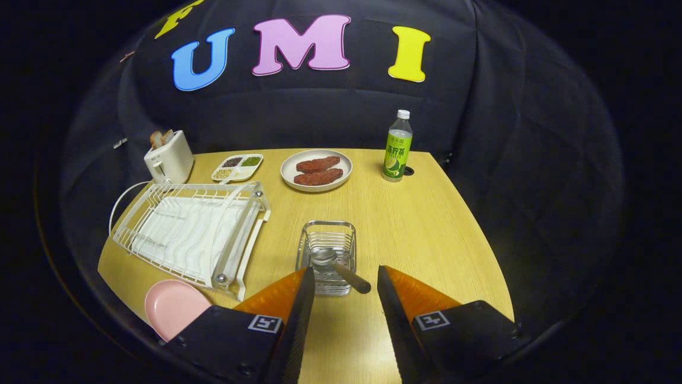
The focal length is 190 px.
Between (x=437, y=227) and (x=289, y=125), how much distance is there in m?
0.637

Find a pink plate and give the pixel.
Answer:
(171,307)

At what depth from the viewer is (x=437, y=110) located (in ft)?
2.256

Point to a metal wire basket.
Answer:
(343,289)

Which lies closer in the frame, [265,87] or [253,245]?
[253,245]

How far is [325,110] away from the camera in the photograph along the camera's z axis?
2.167ft

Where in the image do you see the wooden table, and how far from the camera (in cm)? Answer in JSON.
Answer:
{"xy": [430, 238], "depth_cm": 35.9}

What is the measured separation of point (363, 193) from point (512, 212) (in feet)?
2.136

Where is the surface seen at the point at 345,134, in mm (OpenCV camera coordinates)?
(16, -259, 733)

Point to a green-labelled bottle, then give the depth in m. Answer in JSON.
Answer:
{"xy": [398, 148], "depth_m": 0.452}

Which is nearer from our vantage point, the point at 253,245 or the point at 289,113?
the point at 253,245

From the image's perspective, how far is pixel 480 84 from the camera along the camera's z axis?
0.538 metres

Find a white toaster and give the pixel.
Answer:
[168, 157]

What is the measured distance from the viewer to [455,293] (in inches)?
9.80

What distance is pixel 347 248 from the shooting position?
32.3cm

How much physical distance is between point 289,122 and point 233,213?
0.461 metres

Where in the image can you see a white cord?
(114, 205)

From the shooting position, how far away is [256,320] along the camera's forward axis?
0.063 meters

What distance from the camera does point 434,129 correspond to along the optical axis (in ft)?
2.454

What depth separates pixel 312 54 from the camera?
1.668 ft

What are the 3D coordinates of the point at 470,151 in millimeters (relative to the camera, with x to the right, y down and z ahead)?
(595, -214, 731)

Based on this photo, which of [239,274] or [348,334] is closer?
[348,334]

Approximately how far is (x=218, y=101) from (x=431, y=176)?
0.841 m
